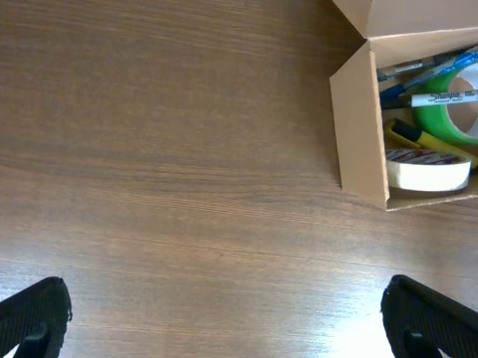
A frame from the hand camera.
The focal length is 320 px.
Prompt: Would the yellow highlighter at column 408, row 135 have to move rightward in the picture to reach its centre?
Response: no

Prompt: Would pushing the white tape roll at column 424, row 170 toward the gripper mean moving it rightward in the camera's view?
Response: no

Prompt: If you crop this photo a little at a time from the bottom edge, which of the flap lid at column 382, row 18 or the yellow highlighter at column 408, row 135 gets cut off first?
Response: the yellow highlighter

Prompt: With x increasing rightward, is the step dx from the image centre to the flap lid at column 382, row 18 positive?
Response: yes

